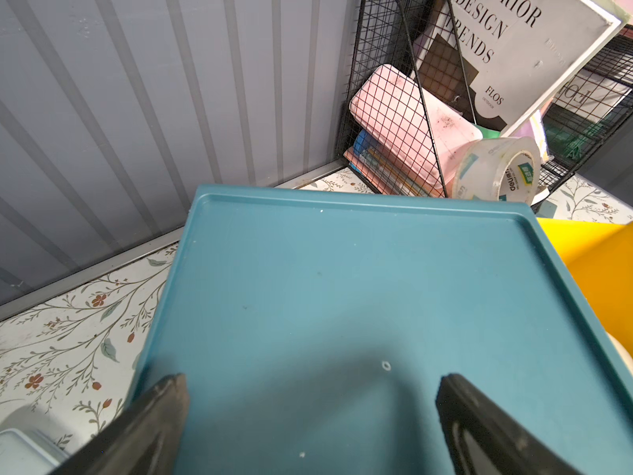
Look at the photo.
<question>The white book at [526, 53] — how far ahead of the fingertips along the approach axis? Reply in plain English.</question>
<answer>The gripper's remaining advance to be level with the white book at [526, 53] is 282 mm.</answer>
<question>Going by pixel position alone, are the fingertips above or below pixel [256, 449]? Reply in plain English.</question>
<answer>The fingertips appear above pixel [256, 449] in the image.</answer>
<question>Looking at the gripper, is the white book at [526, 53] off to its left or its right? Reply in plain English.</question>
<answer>Relative to my fingers, the white book at [526, 53] is on my right.</answer>
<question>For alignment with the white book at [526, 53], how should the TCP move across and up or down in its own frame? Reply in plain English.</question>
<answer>In the gripper frame, pointing the fingers straight at the white book at [526, 53] calls for a shift of 239 mm to the right and 125 mm up.</answer>
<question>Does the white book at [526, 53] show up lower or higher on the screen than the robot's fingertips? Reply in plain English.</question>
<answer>The white book at [526, 53] is higher in the picture.</answer>
